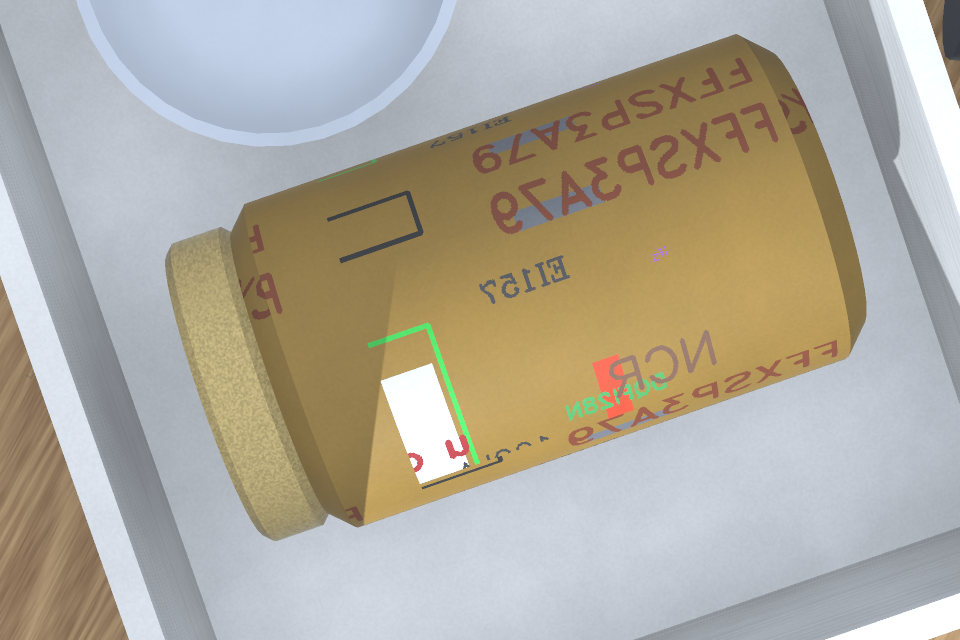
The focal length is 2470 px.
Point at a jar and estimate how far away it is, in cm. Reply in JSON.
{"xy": [519, 290], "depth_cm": 51.0}
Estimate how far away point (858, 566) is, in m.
0.584
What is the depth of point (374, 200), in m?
0.522
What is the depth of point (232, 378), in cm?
51.3
